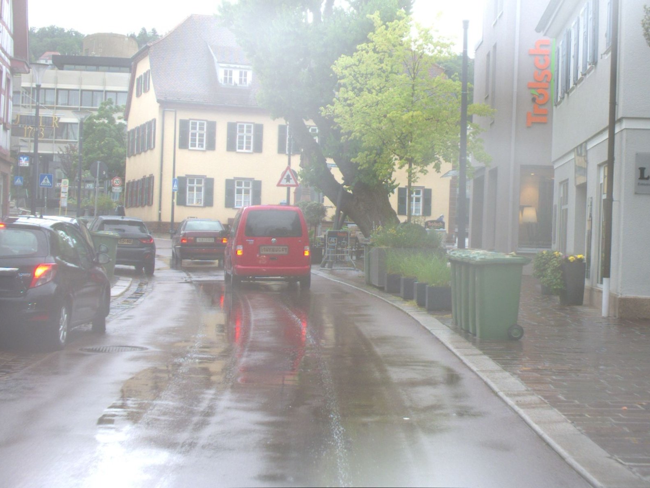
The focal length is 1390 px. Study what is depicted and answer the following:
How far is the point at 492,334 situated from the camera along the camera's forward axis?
17.4 meters

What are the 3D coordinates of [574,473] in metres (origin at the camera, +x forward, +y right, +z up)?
(8.50, 1.52, -1.39)

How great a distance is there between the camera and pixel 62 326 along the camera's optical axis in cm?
1560

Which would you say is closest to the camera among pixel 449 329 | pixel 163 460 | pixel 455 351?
pixel 163 460

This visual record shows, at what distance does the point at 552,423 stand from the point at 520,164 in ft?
92.4

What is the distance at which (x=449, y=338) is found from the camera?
1817cm

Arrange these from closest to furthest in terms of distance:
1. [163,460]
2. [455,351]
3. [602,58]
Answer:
[163,460] → [455,351] → [602,58]

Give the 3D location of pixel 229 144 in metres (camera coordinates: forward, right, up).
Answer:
(76.10, -5.24, 5.40)

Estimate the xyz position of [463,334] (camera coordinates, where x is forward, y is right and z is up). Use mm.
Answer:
(18244, 1821, -1182)

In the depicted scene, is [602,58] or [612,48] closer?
[612,48]

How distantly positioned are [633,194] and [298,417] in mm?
12086

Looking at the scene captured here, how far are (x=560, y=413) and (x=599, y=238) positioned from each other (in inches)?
710

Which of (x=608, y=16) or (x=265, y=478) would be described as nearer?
(x=265, y=478)

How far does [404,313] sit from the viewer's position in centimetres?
2296

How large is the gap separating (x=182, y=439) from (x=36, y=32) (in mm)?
33487

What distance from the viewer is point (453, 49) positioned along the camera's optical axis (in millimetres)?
30097

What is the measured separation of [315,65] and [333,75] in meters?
1.42

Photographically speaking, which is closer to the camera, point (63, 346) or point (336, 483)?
point (336, 483)

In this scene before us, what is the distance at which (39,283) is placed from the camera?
1525 cm

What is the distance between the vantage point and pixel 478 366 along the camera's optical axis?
14.5 m

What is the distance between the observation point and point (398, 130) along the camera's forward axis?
3062cm

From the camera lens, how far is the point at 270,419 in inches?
419

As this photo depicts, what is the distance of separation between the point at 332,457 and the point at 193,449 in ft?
3.14
